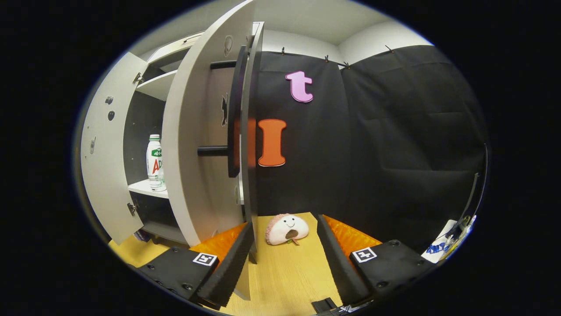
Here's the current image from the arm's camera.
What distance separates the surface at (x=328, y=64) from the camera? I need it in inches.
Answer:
about 36.1 inches
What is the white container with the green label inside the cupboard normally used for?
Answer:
Holding a drink or other liquid.
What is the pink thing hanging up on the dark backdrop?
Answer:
It is a decorative lowercase letter t.
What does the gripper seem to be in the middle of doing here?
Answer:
It seems to be working around an open cabinet and a small smiling soft toy, though the exact task isn't clear.
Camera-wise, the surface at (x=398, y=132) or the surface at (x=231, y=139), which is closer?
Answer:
the surface at (x=231, y=139)
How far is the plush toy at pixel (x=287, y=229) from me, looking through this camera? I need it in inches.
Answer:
about 23.0 inches
